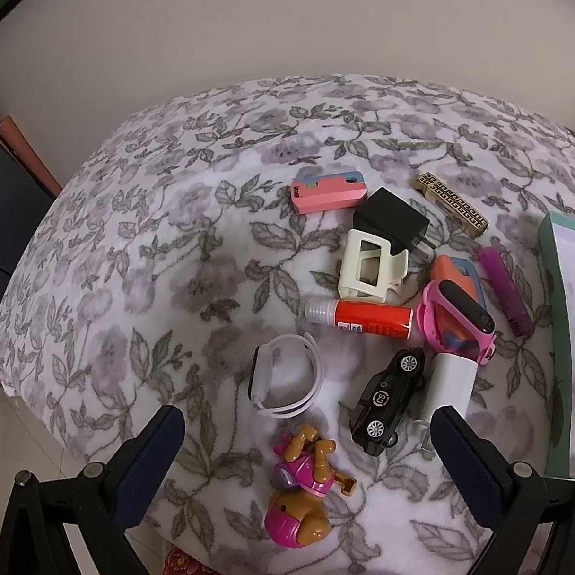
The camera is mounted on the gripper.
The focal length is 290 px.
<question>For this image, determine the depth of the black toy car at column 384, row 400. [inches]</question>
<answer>6.5 in</answer>
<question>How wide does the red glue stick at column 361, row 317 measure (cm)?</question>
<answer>2.1 cm</answer>
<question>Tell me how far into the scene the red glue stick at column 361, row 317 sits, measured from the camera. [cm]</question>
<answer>19.6 cm</answer>
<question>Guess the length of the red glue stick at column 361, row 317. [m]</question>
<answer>0.076 m</answer>
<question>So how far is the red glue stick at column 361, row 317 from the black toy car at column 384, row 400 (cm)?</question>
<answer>6.0 cm</answer>
